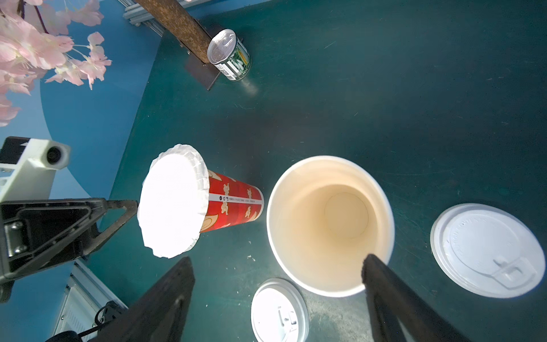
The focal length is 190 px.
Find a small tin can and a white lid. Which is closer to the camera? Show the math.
Small tin can: pixel (228, 55), depth ≈ 38.3 cm
White lid: pixel (280, 318), depth ≈ 27.9 cm
Comparison: 27.9 < 38.3
Closer: white lid
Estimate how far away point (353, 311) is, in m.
0.26
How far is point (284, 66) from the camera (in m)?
0.40
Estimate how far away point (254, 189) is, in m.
0.34
